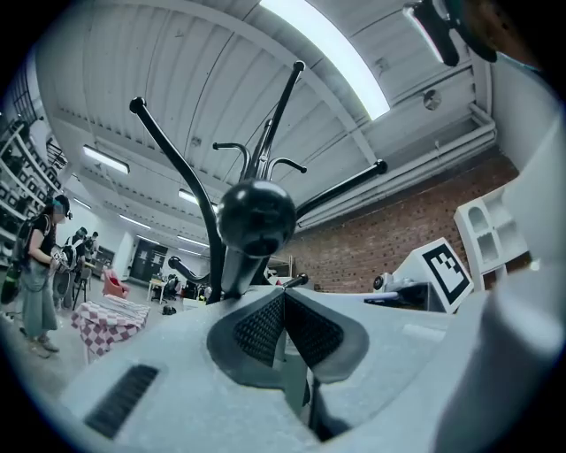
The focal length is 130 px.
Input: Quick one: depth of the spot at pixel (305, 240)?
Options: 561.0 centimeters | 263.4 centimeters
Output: 263.4 centimeters
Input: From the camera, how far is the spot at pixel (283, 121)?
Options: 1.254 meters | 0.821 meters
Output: 1.254 meters
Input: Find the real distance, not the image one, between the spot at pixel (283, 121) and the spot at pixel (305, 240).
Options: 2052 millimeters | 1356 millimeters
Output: 2052 millimeters
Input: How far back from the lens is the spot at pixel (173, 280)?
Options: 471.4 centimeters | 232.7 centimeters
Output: 471.4 centimeters
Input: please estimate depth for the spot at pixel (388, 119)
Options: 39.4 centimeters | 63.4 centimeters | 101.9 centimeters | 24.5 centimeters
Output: 101.9 centimeters
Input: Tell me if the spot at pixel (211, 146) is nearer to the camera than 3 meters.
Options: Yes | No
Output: Yes
